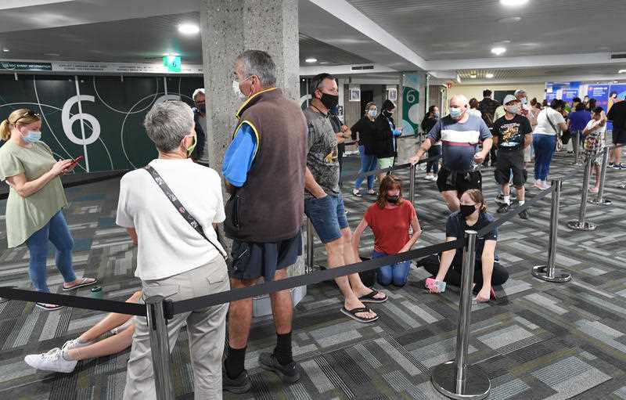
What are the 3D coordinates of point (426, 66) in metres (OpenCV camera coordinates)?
(3.02, -3.57, 11.48)

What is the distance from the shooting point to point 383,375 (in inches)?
96.0

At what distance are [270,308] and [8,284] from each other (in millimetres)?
2582

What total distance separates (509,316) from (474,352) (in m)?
0.62

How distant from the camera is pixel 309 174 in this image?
8.16 ft

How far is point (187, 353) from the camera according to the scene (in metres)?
2.66

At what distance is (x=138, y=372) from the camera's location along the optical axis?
1.68 meters

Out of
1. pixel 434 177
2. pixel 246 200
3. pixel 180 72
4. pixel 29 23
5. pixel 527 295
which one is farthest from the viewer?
pixel 180 72

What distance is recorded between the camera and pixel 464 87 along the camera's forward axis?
26.1 metres

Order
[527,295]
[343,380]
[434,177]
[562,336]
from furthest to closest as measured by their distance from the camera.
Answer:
[434,177] → [527,295] → [562,336] → [343,380]

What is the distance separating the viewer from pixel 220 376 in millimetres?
1858

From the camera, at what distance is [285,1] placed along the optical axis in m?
2.84

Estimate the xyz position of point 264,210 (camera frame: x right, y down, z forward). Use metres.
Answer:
(-0.23, 0.05, 2.06)

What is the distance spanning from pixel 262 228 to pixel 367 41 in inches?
213

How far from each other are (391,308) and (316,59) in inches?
350

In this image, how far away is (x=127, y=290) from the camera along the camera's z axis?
3.72 meters

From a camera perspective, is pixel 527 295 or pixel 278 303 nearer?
pixel 278 303

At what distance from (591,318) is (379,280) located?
1551 millimetres

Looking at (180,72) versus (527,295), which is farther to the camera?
(180,72)

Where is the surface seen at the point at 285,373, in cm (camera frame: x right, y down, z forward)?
(-15, 96, 238)

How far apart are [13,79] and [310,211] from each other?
430 inches

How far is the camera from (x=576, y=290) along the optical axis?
3.55m

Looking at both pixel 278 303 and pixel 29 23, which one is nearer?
pixel 278 303
